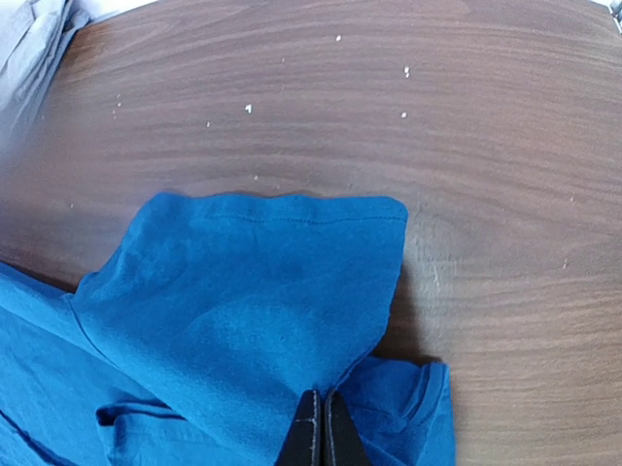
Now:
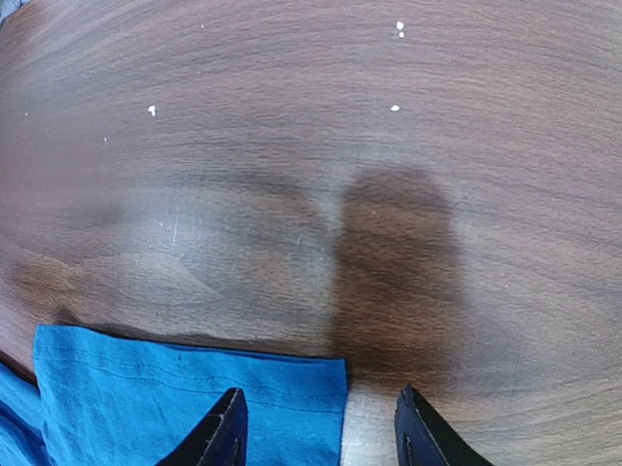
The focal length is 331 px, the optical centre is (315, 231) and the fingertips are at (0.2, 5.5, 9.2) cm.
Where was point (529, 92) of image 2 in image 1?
[479, 107]
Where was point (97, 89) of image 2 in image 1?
[198, 91]
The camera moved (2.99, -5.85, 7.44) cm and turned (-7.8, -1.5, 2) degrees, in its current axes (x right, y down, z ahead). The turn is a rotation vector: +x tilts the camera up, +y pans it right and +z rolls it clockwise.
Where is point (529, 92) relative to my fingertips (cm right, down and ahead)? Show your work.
In image 1: (479, 107)
Lens distortion: too large to triangulate
Depth ≈ 9.8 cm
Right of the camera ≈ 8.0 cm
Down from the camera ≈ -5.2 cm
Offset = (right, down, depth) - fingertips = (8.0, -5.2, 9.8) - (0.2, 5.5, 9.2) = (7.8, -10.7, 0.6) cm
Would closing now pinch that exact spot? no
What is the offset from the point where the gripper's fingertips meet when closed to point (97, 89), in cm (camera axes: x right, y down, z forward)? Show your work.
In image 1: (198, 91)
Lens distortion: too large to triangulate
Depth ≈ 14.2 cm
Right of the camera ≈ -12.0 cm
Down from the camera ≈ -7.8 cm
Offset = (right, down, depth) - fingertips = (-12.0, -7.8, 14.2) - (0.2, 5.5, 9.2) = (-12.2, -13.3, 5.0) cm
Would closing now pinch that exact spot? no
